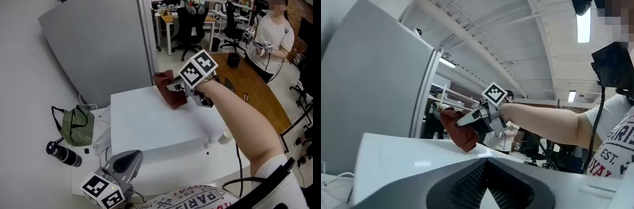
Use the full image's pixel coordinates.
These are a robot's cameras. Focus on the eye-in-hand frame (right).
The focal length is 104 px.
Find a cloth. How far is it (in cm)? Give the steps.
Location: (461, 132)
Edges: (444, 109), (473, 147)
Size in pixels = √((473 − 444)² + (147 − 109)²) = 48 px
Actual size ≈ 16.0 cm
Depth = focal length × actual size ÷ size in pixels = 104 × 16.0 ÷ 48 = 34.7 cm
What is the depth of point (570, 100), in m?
3.276
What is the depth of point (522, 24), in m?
1.587
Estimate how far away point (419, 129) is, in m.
0.551
